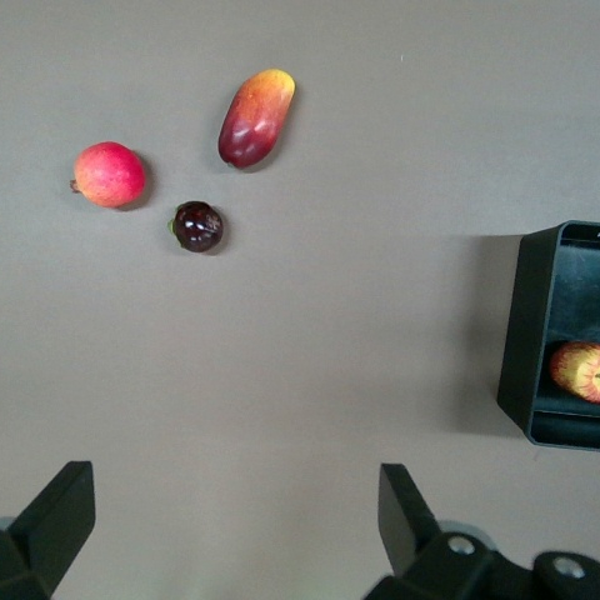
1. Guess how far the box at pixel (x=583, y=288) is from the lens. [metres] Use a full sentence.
The z-distance from the camera to the box at pixel (x=583, y=288) is 0.595 metres.
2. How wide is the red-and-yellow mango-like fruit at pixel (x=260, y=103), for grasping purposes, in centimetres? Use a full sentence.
The span of the red-and-yellow mango-like fruit at pixel (x=260, y=103) from edge to edge is 6.4 centimetres.
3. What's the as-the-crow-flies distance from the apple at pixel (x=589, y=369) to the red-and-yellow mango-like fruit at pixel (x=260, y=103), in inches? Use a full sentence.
The direct distance between the apple at pixel (x=589, y=369) and the red-and-yellow mango-like fruit at pixel (x=260, y=103) works out to 18.7 inches.
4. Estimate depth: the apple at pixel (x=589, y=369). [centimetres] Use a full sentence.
The apple at pixel (x=589, y=369) sits 54.1 centimetres from the camera.
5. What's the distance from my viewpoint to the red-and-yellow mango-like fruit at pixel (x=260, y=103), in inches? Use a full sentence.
The range from the camera to the red-and-yellow mango-like fruit at pixel (x=260, y=103) is 21.4 inches.
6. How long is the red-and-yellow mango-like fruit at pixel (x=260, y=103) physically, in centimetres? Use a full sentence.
Based on the photo, the length of the red-and-yellow mango-like fruit at pixel (x=260, y=103) is estimated at 11.8 centimetres.
